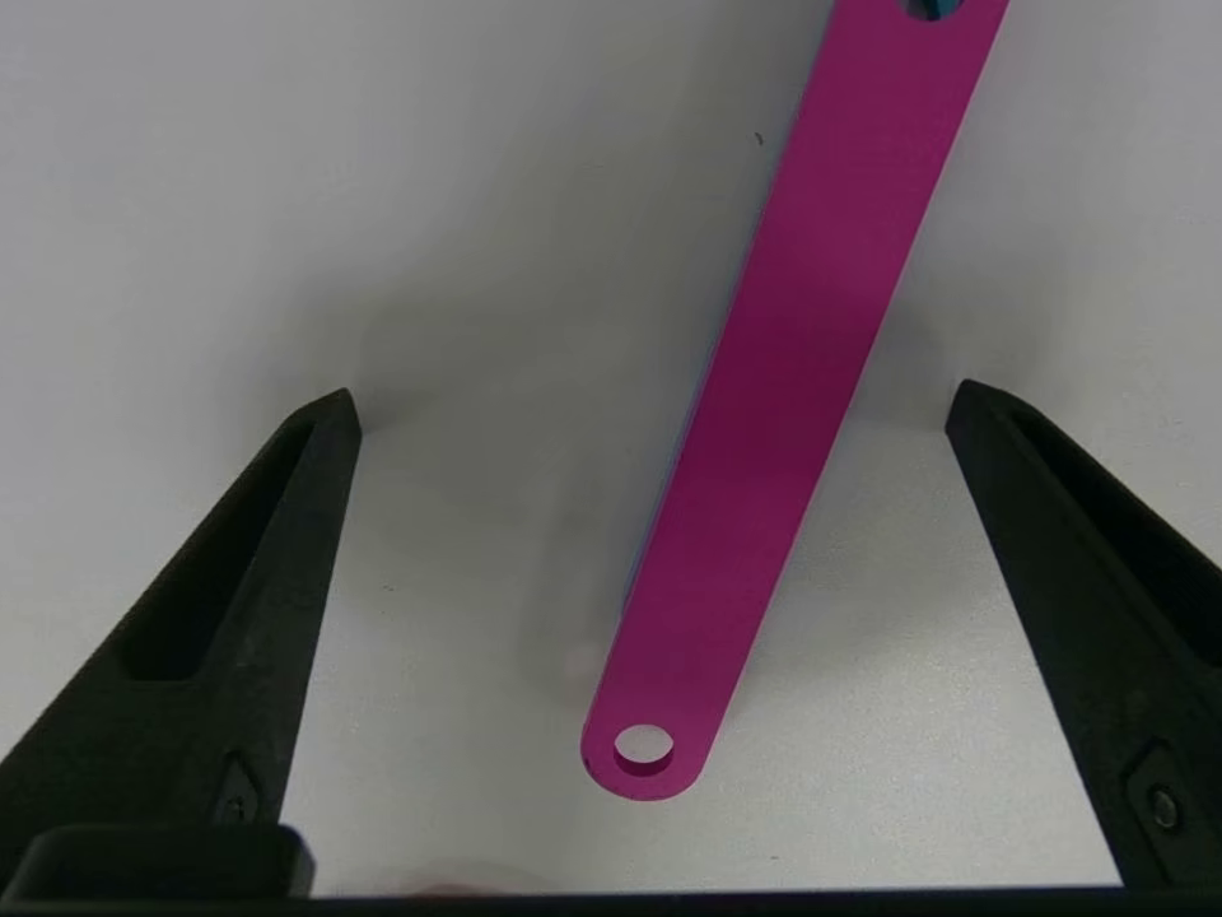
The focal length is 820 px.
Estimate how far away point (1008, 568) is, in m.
0.10
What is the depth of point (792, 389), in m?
0.12
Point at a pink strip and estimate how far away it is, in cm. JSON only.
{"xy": [900, 65], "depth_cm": 10.7}
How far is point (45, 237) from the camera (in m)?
0.12
